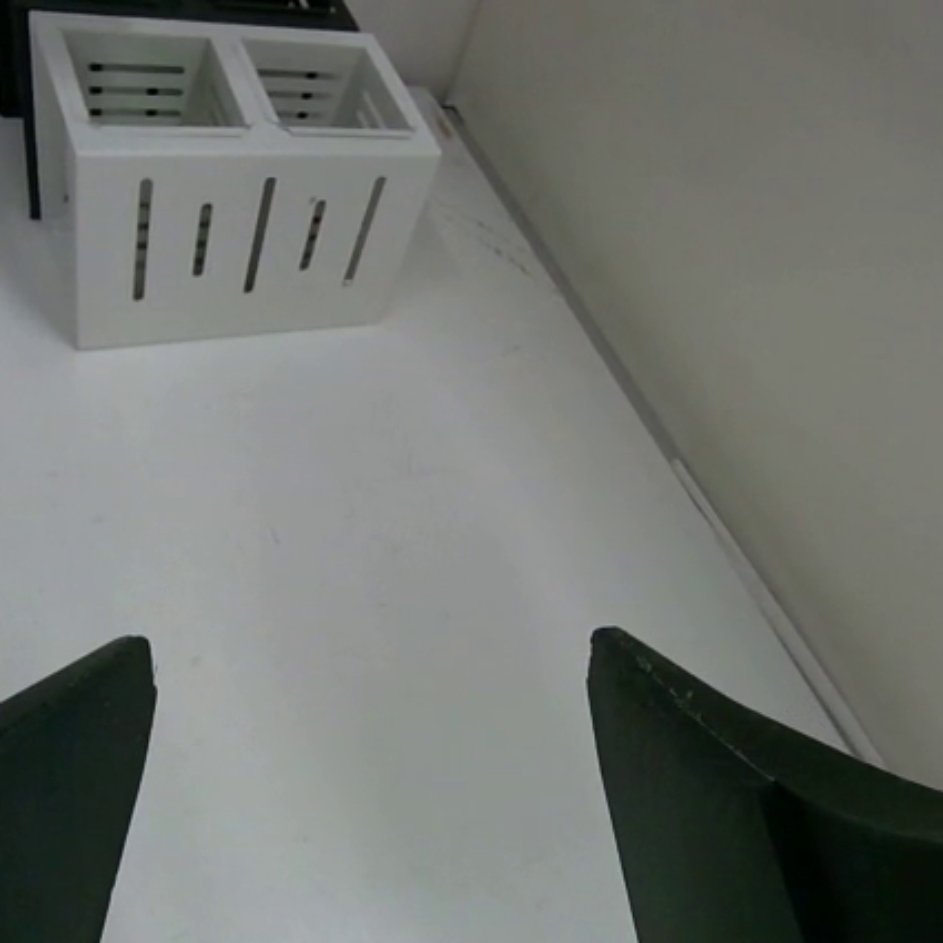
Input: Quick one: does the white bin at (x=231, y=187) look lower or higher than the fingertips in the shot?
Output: Higher.
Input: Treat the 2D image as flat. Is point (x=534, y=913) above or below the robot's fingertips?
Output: Below.
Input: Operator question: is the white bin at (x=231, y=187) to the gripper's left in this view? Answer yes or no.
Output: Yes.
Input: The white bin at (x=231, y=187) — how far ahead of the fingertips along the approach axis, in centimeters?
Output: 33.0 cm.
